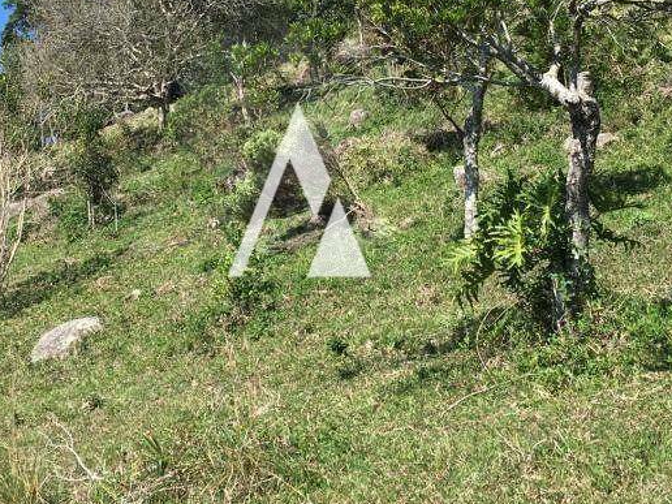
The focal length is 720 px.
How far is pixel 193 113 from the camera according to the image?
110ft

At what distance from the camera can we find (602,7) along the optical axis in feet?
29.7

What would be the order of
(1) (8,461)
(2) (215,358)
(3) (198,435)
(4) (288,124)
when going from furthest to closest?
(4) (288,124), (2) (215,358), (1) (8,461), (3) (198,435)

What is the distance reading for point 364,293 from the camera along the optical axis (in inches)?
561

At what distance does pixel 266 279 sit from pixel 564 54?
8.40m

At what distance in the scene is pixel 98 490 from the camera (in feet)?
25.4

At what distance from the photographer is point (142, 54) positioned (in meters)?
37.7

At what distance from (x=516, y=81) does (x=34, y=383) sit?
10.5 metres

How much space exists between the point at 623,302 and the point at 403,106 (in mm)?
17510

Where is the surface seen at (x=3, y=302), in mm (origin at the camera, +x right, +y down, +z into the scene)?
(-9403, 1425, 19700)

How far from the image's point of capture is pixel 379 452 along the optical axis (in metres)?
7.67

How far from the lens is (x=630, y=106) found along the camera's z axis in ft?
65.3

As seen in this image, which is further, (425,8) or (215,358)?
(215,358)

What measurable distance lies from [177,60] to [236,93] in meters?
7.01

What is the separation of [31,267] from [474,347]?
17338 mm

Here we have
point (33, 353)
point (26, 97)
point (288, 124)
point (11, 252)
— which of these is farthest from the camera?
point (26, 97)

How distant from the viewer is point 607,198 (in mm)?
9104

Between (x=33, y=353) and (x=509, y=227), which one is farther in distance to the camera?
(x=33, y=353)

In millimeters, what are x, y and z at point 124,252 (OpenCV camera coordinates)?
(-6687, -22, 22165)

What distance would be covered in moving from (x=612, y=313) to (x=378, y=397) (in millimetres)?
3158

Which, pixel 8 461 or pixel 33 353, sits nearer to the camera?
pixel 8 461

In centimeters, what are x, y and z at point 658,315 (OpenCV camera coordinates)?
(356, 66, 860)

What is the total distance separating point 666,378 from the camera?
7804 mm
